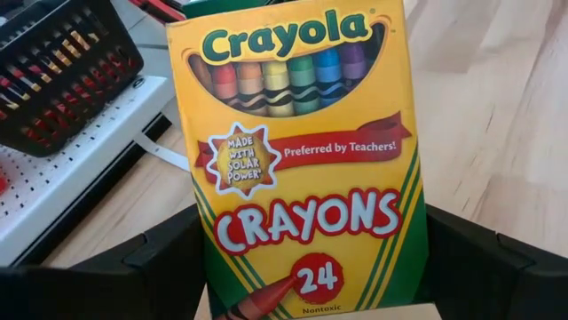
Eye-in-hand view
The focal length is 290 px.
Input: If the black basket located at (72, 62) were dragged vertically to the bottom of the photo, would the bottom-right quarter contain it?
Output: No
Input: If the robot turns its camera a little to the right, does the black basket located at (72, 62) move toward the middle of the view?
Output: No
